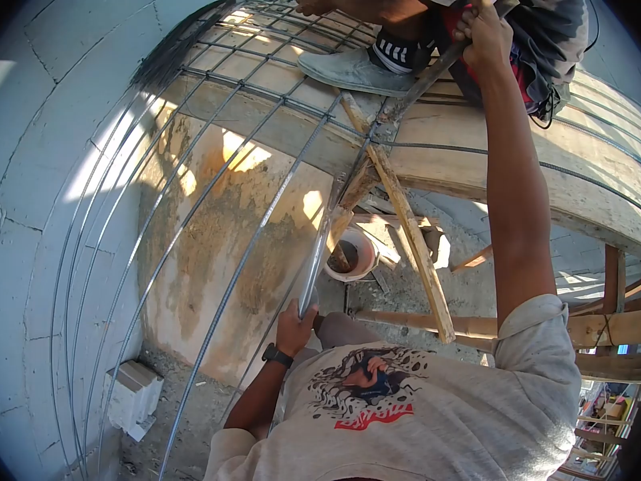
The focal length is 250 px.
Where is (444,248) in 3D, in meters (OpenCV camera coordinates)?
(0.795, 0.045, 1.431)

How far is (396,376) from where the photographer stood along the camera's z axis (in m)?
0.279

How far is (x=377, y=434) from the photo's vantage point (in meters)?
0.187

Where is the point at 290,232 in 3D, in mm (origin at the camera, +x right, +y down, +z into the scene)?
(-92, -25, 745)

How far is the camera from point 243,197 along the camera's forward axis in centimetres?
70.5

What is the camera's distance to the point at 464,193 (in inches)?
17.21

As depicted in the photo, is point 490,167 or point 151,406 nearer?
point 490,167

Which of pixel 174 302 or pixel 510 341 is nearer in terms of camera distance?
pixel 510 341

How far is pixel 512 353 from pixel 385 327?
4.449ft

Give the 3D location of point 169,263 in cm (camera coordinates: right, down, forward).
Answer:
(-58.8, 8.8, 83.1)

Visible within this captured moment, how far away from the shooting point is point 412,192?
65.23 inches

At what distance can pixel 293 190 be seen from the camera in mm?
689

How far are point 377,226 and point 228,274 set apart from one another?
1.065m

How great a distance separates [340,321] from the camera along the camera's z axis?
87.8 centimetres

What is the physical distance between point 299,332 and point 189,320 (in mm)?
750

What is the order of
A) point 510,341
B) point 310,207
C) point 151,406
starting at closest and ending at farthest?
point 510,341 → point 310,207 → point 151,406

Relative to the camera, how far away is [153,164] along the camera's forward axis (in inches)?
26.55

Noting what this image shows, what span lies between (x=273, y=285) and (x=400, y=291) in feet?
3.267

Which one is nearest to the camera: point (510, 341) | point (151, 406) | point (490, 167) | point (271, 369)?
point (510, 341)

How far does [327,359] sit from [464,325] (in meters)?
0.420

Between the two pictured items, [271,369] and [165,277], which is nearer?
[271,369]

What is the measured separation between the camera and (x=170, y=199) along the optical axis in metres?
0.727

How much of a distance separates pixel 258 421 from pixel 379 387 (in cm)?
27.3
